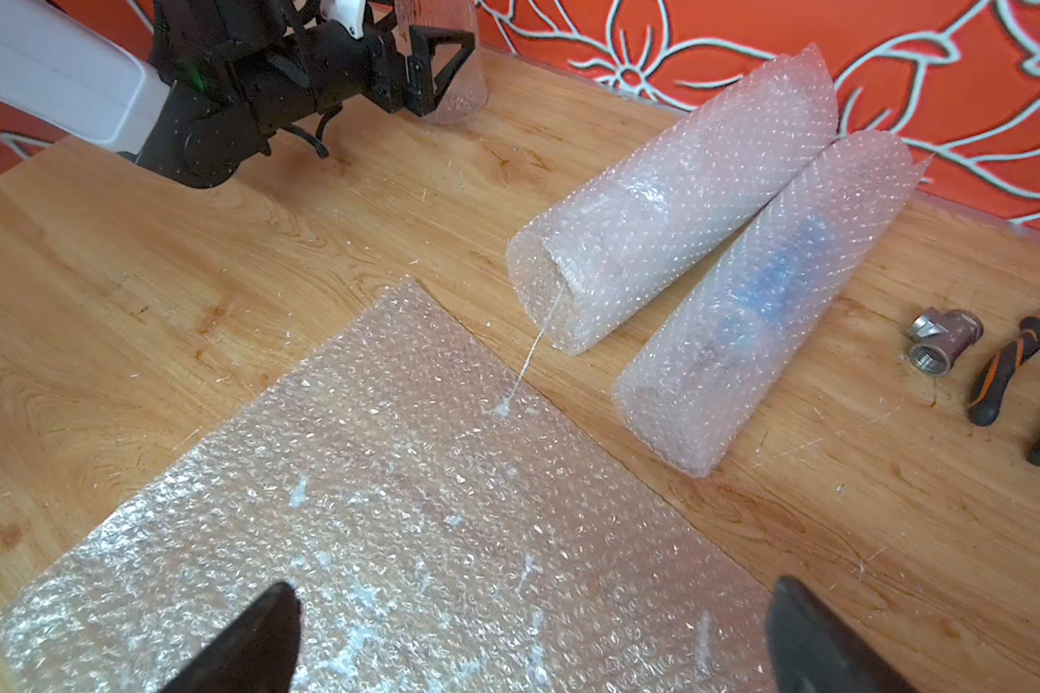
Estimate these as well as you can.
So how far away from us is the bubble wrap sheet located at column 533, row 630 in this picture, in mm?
288 mm.
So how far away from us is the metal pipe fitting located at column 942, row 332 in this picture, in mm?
374 mm.
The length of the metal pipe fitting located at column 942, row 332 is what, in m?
0.052 m.
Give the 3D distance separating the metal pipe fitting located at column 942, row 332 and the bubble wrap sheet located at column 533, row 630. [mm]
341 mm.
